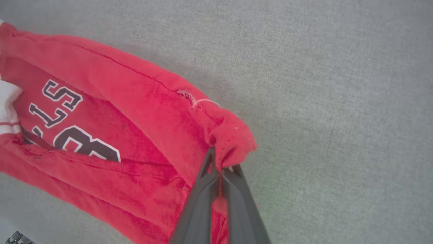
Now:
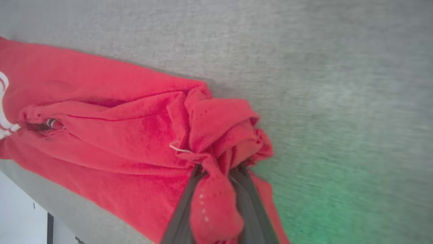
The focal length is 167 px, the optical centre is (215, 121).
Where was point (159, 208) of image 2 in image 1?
[133, 217]
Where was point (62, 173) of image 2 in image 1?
[43, 181]
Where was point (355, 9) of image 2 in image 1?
[263, 121]
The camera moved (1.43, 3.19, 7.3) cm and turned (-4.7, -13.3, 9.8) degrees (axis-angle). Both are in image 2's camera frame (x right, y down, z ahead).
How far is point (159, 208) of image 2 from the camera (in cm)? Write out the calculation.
Same point in image 1: (133, 217)
Lens distortion: small
Without the rotation = (133, 217) rotated by (4.7, 13.3, -9.8) degrees = (193, 202)
Disparity in x = 193 - 159 = 34 px
Pixels from centre = 193 - 215 = -22 px
Depth = (focal length · move right - pixels from centre · move ahead) / disparity = (167 · 1.43 - (-22) · 7.3) / 34 = (238.81 - (-160.6)) / 34 = 399.41 / 34 = 11.7 cm
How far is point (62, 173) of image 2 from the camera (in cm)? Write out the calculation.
Same point in image 1: (43, 181)
Lens distortion: too large to triangulate
Estimated depth ≈ 16.6 cm
